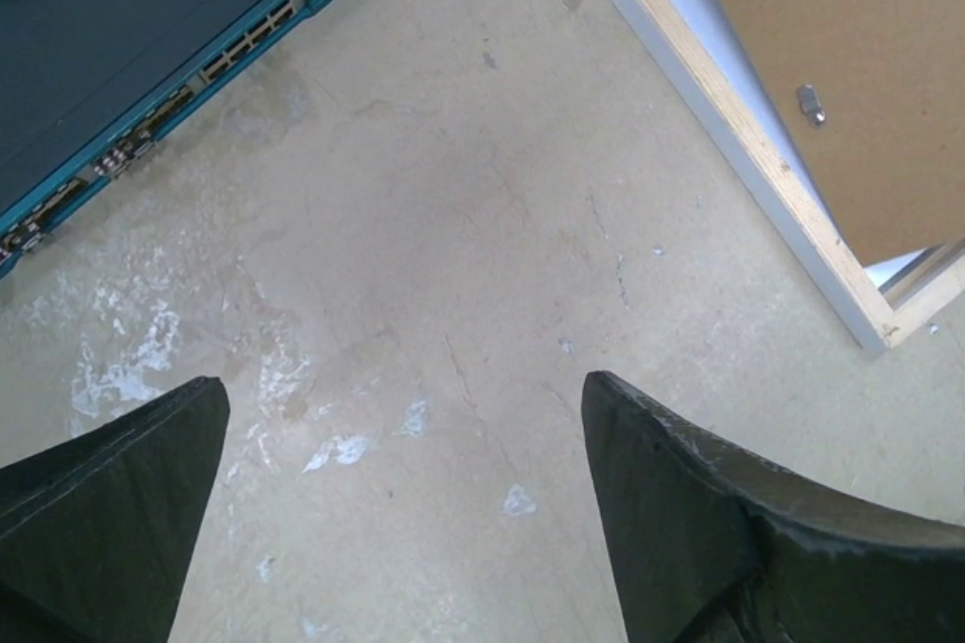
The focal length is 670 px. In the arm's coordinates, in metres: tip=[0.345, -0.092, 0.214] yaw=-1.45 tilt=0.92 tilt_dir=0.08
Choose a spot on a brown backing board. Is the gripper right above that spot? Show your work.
Brown backing board: pixel (903, 0)
Going straight down, the gripper lands at: (403, 358)
Gap right in the picture ≈ 0.232 m
Gap up in the picture ≈ 0.166 m
Picture right, in the arm's axes = (cos(yaw), sin(yaw)) = (cos(-1.45), sin(-1.45)) = (0.121, -0.993)
Picture up, in the arm's axes = (-sin(yaw), cos(yaw)) = (0.993, 0.121)
Move = gap right * picture right + gap up * picture up = 0.232 * (0.121, -0.993) + 0.166 * (0.993, 0.121) = (0.193, -0.210) m
Goal = tip + move = (0.345, -0.092) + (0.193, -0.210) = (0.538, -0.302) m
Distance to move = sqrt(0.193^2 + (-0.210)^2) = 0.285 m
Lined up (within 0.02 m)? 0.285 >= 0.02, so no
